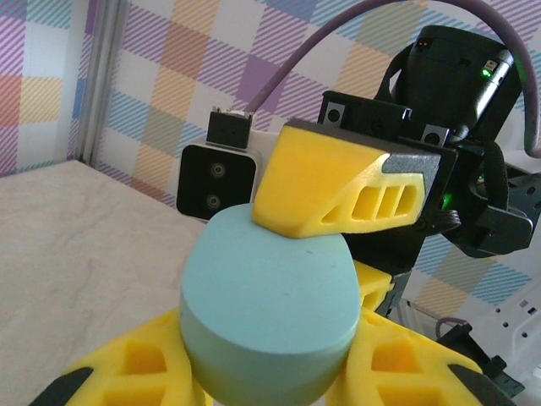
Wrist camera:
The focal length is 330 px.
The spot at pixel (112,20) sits 656 mm from the camera.
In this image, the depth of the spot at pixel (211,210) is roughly 184 mm.
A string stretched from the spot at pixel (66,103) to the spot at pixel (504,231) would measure 765 mm.
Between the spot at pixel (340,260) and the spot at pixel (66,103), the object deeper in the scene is the spot at pixel (66,103).
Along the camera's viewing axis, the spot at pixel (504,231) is 214 mm out.
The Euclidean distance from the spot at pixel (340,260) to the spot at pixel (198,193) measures 118 mm.
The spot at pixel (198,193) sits 182 mm from the camera.
